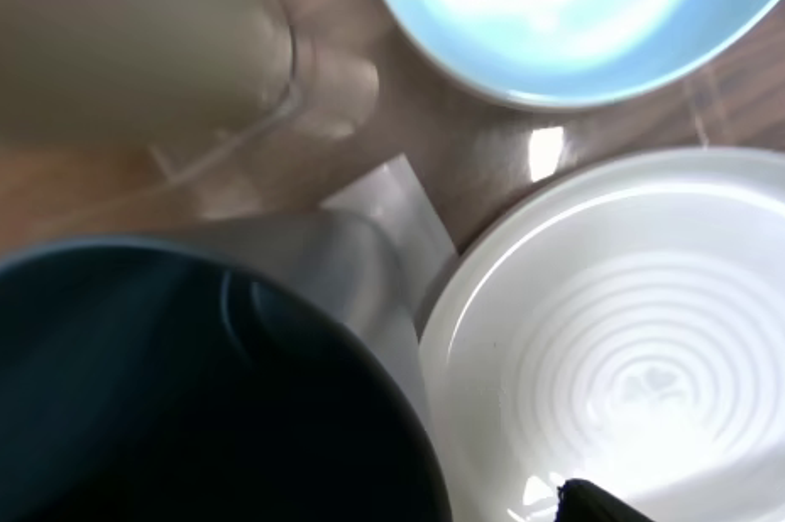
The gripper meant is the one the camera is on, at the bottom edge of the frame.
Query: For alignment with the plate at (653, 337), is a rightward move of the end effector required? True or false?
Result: True
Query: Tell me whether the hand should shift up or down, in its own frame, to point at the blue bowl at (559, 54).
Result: Up
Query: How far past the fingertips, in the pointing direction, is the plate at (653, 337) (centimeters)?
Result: 11.4 centimeters
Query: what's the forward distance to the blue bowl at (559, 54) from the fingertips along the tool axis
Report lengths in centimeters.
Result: 13.5 centimeters
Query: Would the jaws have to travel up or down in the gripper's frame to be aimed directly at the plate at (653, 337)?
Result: Down
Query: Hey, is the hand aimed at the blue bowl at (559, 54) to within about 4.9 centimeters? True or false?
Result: False
